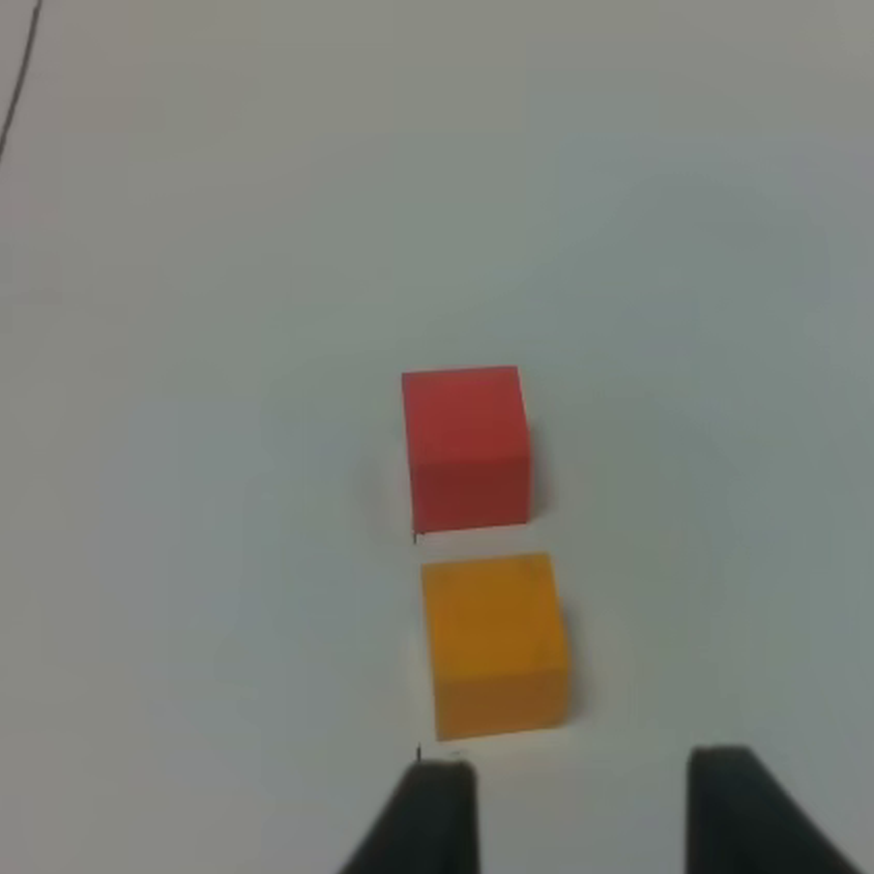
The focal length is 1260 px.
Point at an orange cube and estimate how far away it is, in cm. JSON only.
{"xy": [496, 641], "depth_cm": 36.1}
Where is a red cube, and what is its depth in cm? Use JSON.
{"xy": [469, 440], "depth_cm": 40.4}
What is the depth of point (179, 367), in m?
0.474
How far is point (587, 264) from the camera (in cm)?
52.3
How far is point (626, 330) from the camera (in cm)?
49.9
